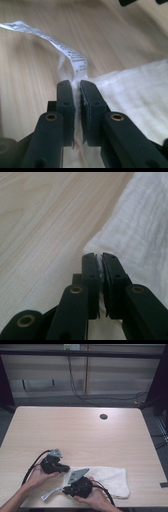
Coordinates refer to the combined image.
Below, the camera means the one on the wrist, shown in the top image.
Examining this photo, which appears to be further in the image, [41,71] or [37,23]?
[37,23]

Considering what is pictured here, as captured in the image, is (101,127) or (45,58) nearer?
(101,127)

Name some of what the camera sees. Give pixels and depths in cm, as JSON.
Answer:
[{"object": "towel", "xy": [151, 97], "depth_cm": 12.2}, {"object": "printed label", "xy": [53, 40], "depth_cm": 14.1}]

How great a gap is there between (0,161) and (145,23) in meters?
0.17

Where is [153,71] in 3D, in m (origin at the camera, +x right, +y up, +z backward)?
(0.056, 0.010, -0.133)

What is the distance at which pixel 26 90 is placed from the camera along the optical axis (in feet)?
0.41

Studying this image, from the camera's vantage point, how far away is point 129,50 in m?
0.14

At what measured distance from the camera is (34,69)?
137 mm

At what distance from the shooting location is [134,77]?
0.13 meters

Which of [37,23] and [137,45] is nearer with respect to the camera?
[137,45]

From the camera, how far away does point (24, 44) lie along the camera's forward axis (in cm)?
15.2

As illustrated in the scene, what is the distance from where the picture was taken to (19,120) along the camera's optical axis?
0.11 meters

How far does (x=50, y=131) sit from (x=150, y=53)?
11.8 cm

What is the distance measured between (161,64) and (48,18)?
0.12 meters

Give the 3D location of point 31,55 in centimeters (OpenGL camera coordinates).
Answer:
(-5.2, 2.8, -14.5)

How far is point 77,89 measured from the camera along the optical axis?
0.338 feet

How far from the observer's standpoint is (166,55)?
0.14 metres

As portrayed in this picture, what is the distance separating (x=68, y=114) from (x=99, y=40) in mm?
97
